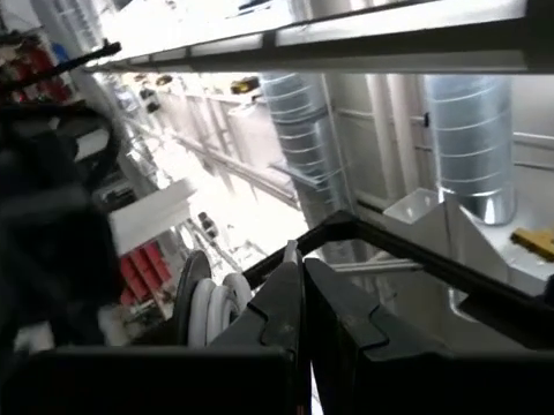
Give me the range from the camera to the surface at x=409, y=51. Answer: The depth is 1124 millimeters.
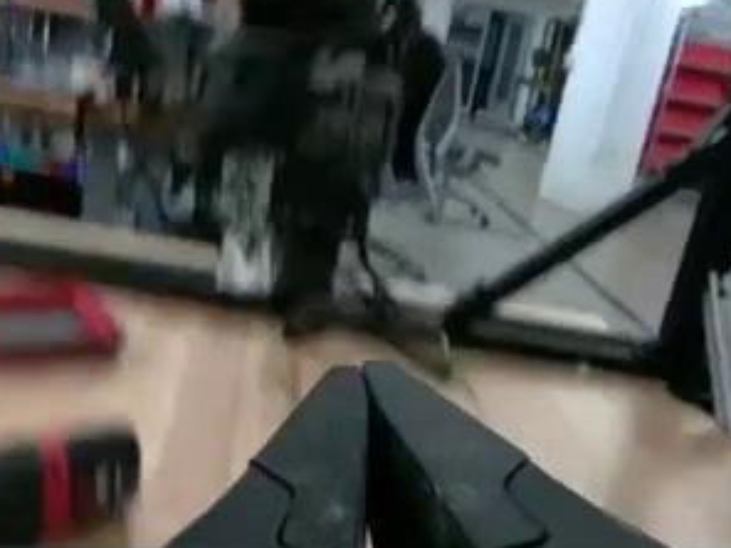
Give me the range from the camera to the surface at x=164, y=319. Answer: The depth is 690 millimeters.
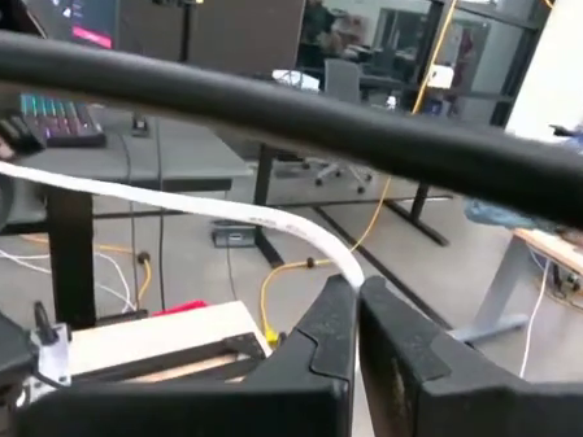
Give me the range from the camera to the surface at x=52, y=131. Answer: The depth is 917 millimeters.
